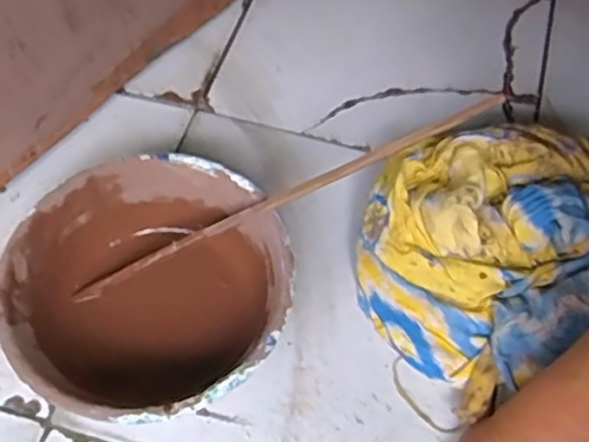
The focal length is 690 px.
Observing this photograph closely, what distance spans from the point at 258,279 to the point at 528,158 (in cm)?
22.5

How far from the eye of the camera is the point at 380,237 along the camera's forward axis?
0.52m

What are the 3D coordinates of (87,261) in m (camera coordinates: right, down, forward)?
(-0.163, 0.032, 0.544)

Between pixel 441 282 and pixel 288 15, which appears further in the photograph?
pixel 288 15

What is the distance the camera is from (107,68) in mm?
614

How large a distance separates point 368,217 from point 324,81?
188mm

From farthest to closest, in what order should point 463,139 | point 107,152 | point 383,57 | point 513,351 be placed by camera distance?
point 383,57
point 107,152
point 463,139
point 513,351

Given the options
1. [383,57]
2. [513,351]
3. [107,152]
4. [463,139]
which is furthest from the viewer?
[383,57]

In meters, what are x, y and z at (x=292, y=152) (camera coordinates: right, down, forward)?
(-0.002, -0.061, 0.619)

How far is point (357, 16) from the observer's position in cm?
72.4

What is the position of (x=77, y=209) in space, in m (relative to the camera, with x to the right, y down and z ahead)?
(-0.166, -0.009, 0.529)

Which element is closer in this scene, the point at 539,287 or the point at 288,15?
the point at 539,287

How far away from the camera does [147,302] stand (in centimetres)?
54.2

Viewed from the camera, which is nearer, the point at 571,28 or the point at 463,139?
the point at 463,139

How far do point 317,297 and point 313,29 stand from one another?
0.30m

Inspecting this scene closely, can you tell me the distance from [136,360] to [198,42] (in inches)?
13.08

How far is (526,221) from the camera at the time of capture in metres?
0.49

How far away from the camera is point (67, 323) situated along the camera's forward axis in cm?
52.6

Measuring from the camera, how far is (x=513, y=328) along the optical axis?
48.6 cm

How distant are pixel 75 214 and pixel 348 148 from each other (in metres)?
0.24

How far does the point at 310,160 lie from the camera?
61.3 cm

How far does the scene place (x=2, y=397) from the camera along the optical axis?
504 mm

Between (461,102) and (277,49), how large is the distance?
18.8cm
